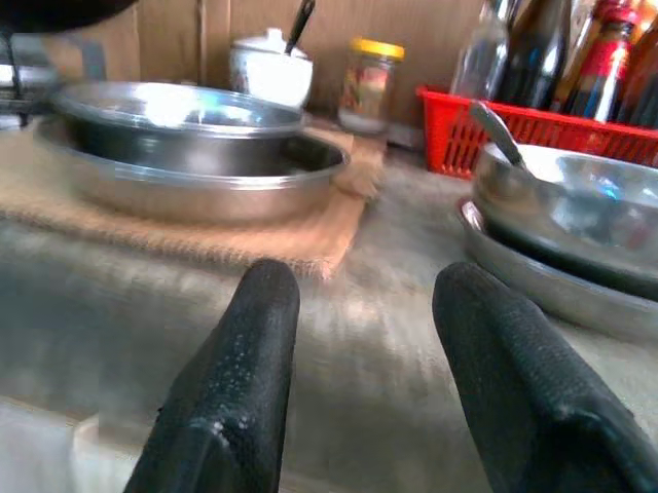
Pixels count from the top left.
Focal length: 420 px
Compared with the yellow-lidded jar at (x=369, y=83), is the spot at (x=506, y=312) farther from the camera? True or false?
False.
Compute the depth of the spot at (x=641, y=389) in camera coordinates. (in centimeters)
It's roughly 16.5 cm from the lens.
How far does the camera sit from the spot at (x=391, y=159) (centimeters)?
About 48.0 cm.
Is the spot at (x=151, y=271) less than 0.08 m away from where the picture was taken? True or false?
False.
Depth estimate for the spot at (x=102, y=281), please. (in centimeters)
17.6 cm or so.
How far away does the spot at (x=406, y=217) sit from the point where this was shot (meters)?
It's about 0.306 m away.
